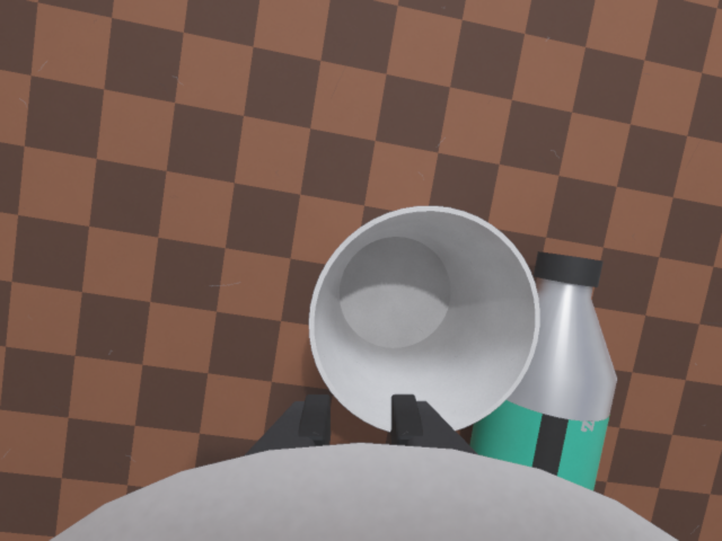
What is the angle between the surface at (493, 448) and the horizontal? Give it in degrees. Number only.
64
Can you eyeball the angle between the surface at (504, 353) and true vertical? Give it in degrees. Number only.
8
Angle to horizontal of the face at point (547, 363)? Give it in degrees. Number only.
40
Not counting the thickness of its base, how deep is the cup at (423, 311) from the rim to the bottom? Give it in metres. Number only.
0.075
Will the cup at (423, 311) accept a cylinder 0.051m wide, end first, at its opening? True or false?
true
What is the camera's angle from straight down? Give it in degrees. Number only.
7
